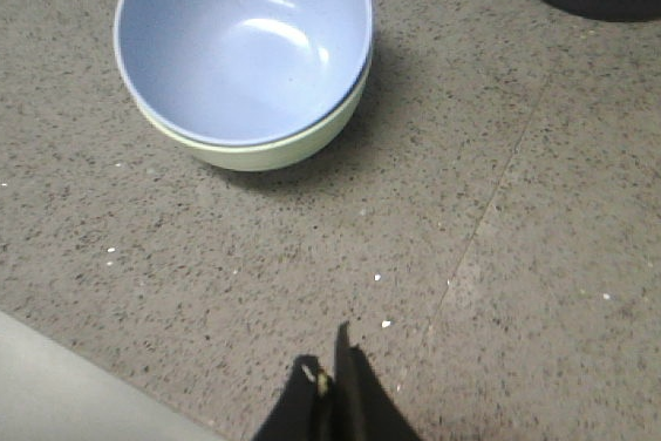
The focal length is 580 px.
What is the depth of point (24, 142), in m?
0.37
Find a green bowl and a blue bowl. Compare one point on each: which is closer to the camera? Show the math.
Green bowl: pixel (273, 150), depth ≈ 28.7 cm
Blue bowl: pixel (244, 54), depth ≈ 35.0 cm
Comparison: 28.7 < 35.0
Answer: green bowl
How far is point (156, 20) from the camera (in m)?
0.32
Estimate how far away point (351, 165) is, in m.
0.34
